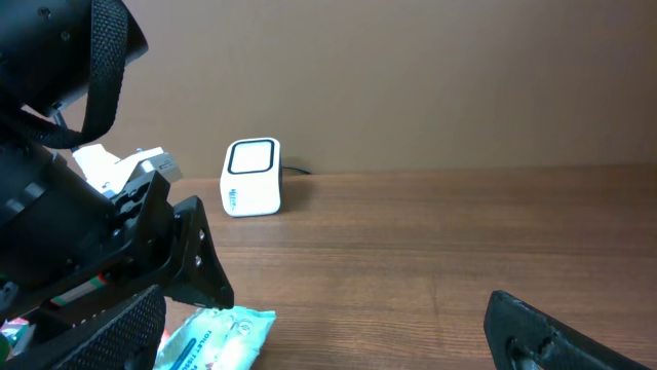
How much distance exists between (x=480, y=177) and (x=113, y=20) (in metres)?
0.57

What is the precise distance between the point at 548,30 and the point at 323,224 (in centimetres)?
44.8

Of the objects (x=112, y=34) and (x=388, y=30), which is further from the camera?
(x=388, y=30)

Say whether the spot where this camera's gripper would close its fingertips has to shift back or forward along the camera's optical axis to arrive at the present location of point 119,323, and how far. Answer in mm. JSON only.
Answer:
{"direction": "back", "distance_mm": 20}

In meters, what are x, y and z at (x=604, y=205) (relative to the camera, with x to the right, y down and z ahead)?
(0.398, 0.030, 0.471)

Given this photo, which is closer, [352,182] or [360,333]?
[360,333]

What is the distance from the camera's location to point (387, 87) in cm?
56.1

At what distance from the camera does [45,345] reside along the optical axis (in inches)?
2.43

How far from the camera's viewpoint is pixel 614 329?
0.29m

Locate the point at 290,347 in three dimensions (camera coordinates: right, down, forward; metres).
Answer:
(-0.032, 0.148, 0.300)

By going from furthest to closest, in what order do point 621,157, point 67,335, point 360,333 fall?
point 621,157, point 360,333, point 67,335

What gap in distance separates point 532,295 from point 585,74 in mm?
397

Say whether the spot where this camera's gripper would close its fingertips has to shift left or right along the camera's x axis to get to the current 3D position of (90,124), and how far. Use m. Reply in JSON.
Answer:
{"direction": "left", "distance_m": 0.106}

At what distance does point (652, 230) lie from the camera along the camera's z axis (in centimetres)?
41.0

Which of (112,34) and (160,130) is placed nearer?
(112,34)

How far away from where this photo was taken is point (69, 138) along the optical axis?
156 mm

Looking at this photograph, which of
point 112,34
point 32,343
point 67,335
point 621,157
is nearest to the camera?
point 67,335

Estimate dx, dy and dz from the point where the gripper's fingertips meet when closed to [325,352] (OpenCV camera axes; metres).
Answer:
(0.001, 0.114, 0.199)

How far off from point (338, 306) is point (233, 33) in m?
0.46

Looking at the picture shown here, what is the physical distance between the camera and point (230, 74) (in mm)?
578

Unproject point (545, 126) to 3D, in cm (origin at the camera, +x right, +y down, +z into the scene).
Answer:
(37.5, -9.7, 56.3)

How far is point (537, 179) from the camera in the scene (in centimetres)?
55.4

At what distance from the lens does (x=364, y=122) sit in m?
0.59

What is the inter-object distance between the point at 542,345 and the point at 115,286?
17.4 centimetres

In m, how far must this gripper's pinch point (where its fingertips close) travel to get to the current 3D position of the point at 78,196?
0.14

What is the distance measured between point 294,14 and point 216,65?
160 mm

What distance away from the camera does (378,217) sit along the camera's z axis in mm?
487
